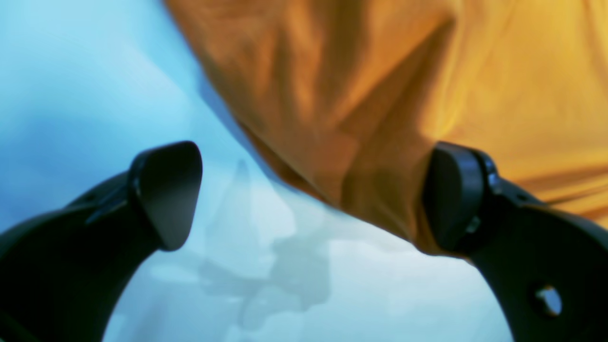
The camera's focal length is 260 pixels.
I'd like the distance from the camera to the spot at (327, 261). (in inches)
8 inches
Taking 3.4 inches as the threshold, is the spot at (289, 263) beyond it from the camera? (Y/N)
Y
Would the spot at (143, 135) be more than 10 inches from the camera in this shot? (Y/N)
N
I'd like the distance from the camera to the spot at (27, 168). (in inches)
6 inches
